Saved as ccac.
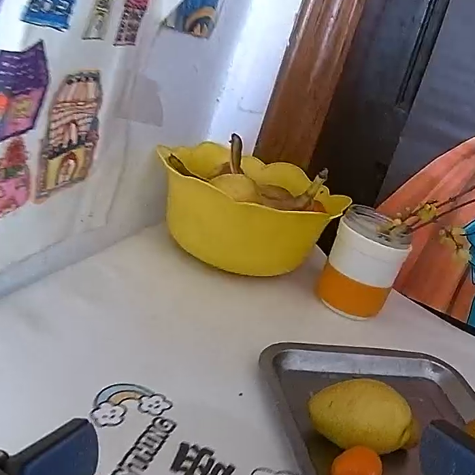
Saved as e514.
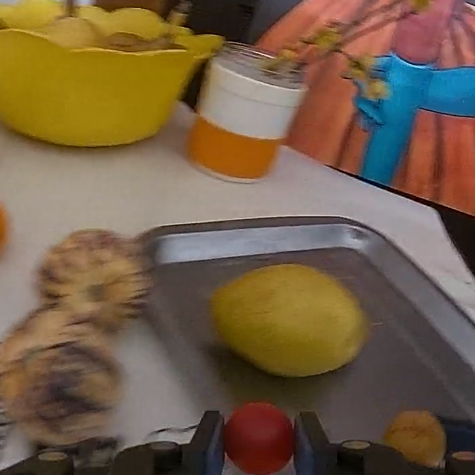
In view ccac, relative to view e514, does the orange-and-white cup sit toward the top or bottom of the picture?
bottom
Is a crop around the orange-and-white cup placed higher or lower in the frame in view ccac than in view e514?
lower
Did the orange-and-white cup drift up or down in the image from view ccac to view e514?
up
